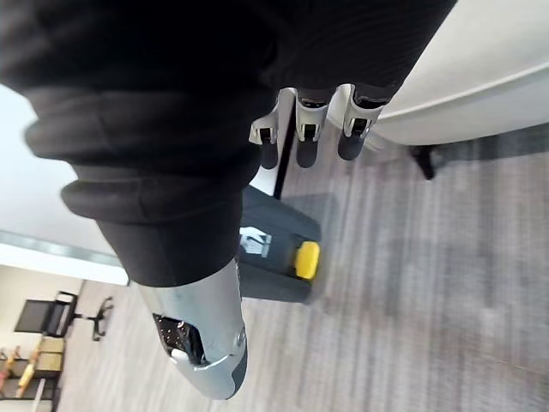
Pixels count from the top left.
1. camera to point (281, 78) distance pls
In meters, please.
0.068 m.
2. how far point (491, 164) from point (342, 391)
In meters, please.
0.667 m.
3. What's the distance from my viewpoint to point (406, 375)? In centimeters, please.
57.7 cm.
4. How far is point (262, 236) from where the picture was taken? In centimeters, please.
84.0 cm.
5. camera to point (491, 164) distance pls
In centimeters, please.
60.1 cm.
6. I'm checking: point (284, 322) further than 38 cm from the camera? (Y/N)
Y.
